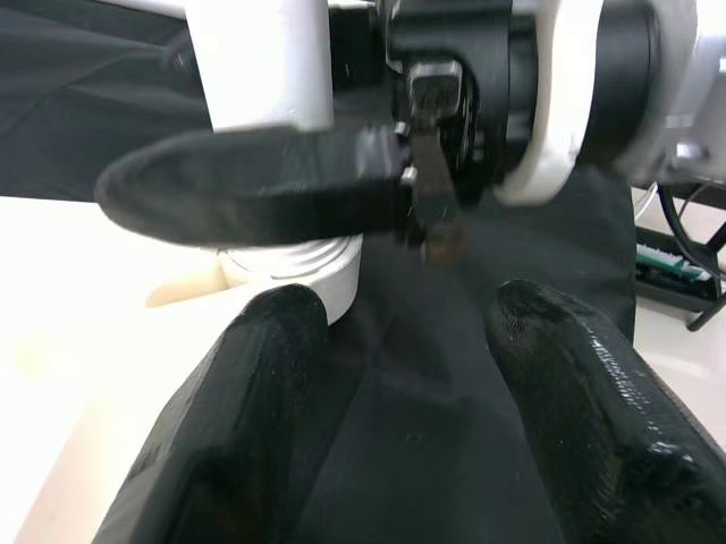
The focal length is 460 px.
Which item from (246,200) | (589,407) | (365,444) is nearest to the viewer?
(589,407)

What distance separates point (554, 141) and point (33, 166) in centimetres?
28.3

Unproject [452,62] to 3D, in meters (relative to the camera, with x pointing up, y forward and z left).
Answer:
(0.046, 0.102, -0.019)

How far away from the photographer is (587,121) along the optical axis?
0.345 ft

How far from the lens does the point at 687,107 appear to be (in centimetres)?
10.8

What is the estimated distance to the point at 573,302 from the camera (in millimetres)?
79

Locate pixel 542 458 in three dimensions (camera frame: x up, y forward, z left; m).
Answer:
(-0.031, 0.076, -0.029)

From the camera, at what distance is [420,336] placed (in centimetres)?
19.4

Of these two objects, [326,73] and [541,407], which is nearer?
[541,407]

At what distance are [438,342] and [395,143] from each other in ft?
0.36

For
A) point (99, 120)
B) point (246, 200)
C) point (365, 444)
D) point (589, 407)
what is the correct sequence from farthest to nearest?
1. point (99, 120)
2. point (365, 444)
3. point (246, 200)
4. point (589, 407)

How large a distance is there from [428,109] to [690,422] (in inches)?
3.10

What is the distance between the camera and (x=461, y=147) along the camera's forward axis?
112mm

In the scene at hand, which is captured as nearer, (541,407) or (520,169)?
(541,407)

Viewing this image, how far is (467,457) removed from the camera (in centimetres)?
15.9

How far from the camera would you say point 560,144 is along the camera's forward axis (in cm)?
10.6

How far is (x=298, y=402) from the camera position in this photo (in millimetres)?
79

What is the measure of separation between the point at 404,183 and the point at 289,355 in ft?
0.15

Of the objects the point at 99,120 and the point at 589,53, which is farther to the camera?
the point at 99,120

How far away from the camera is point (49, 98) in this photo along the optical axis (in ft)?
1.02

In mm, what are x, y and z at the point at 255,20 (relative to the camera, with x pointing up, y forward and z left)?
(62, 113, 27)

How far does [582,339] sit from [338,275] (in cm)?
11.2
